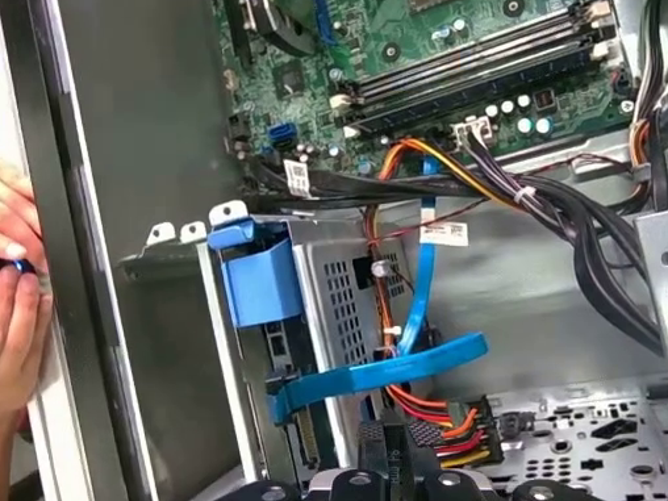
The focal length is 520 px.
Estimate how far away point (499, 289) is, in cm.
32.5
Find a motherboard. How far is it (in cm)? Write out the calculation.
Position in the image: (370, 34)
Edges: (221, 49), (621, 49)
Apparent size = 621 - 221 = 400 px
Actual size: about 25.7 cm
Distance = focal length * actual size / apparent size = 520 * 25.7 / 400 = 33.4 cm
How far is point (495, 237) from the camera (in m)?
0.324
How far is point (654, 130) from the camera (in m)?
0.216
